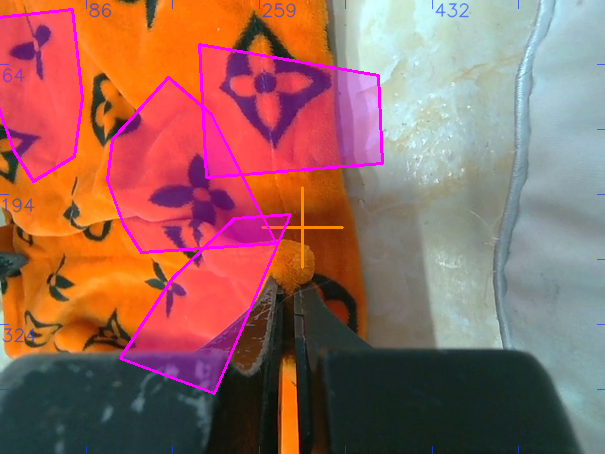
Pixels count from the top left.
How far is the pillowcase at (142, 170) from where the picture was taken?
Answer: 236 mm.
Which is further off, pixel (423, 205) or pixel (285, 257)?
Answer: Pixel (423, 205).
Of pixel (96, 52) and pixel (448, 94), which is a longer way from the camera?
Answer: Pixel (96, 52).
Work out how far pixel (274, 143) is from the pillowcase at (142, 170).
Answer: 98 mm.
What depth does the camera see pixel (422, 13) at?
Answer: 162 mm.
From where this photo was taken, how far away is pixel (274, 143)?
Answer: 194 mm.
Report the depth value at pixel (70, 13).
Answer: 239 mm.
